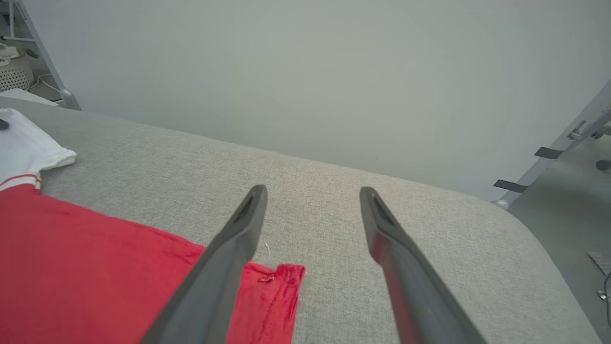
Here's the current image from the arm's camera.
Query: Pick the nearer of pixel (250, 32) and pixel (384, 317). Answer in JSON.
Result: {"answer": "pixel (384, 317)"}
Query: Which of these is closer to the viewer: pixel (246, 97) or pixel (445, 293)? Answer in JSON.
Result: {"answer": "pixel (445, 293)"}
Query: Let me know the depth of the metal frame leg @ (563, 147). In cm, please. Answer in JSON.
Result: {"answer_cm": 41}
